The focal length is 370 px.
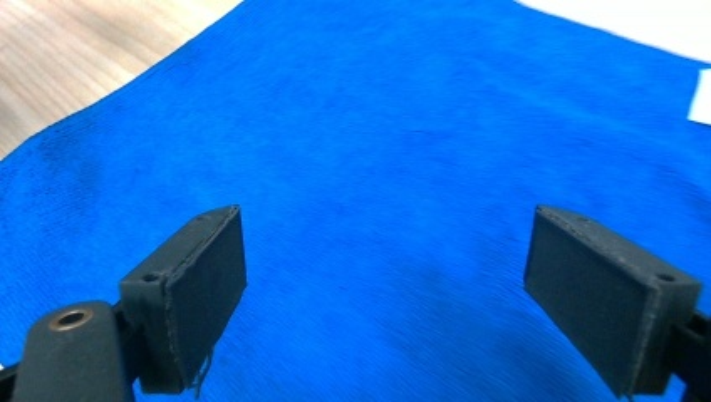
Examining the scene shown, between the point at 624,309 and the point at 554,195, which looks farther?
the point at 554,195

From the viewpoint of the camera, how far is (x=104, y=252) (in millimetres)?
157

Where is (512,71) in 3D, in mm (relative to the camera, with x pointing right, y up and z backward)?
(82, 68, -189)

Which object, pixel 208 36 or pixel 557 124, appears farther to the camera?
pixel 208 36

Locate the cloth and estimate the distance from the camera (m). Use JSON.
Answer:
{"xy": [403, 126], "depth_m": 0.176}

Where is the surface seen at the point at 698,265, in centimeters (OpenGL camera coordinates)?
(12.5, -2.4, -13.2)

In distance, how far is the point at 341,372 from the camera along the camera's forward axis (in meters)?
0.12

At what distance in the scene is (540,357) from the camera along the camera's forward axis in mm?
121

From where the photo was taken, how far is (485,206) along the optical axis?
0.15 m

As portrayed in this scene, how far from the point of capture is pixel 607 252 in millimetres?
70

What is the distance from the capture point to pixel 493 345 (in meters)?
0.12

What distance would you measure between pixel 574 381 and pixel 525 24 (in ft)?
0.60

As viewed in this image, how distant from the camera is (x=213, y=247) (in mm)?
79

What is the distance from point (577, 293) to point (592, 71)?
155 millimetres

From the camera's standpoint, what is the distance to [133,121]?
197 millimetres

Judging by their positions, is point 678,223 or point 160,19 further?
point 160,19

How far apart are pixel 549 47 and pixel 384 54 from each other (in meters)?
0.09

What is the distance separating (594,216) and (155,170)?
0.20m
